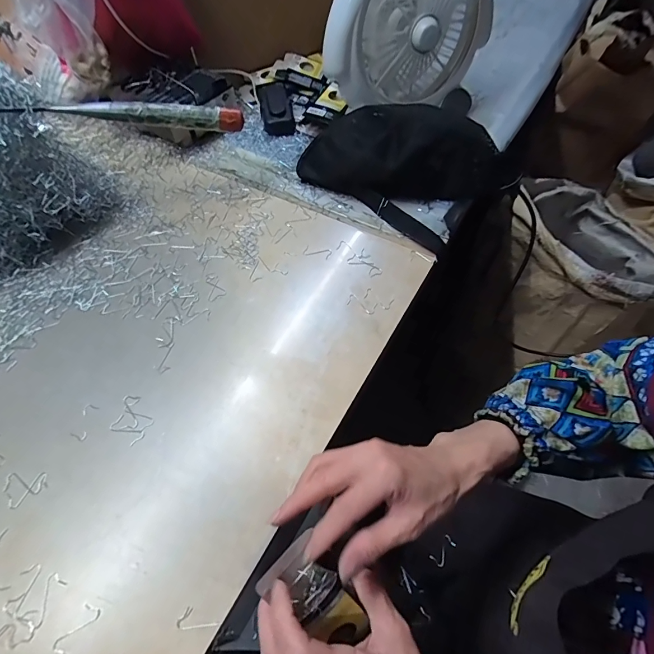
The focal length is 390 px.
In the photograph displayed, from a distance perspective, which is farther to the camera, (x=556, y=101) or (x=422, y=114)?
(x=556, y=101)

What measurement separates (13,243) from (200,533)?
0.415 metres

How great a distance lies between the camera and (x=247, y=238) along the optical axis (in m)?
0.510

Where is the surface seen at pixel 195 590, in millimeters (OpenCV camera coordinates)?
(-105, 210, 309)

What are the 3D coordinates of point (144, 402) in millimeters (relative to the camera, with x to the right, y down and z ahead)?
(-186, 77, 395)

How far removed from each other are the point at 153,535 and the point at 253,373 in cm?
16.7

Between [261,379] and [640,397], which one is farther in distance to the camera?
[261,379]

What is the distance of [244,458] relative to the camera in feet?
1.188

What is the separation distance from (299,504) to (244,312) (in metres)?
0.234

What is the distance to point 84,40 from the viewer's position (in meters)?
0.523

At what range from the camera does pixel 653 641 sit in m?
0.246

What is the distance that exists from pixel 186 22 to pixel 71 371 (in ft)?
1.749

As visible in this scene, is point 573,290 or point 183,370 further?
point 573,290

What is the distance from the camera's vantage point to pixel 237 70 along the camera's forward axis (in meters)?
0.684

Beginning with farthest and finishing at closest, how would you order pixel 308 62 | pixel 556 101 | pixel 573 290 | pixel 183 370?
pixel 556 101, pixel 308 62, pixel 573 290, pixel 183 370

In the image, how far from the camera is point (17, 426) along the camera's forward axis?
38.5cm

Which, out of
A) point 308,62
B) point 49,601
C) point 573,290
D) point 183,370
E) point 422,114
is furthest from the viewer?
point 308,62

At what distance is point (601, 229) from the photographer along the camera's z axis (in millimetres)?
784

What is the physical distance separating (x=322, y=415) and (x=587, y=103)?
0.777 m

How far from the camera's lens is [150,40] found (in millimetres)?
566

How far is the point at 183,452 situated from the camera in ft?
1.204

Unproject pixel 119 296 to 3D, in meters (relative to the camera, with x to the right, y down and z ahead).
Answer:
(-0.249, -0.037, 0.466)

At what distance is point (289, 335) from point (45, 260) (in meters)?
0.337
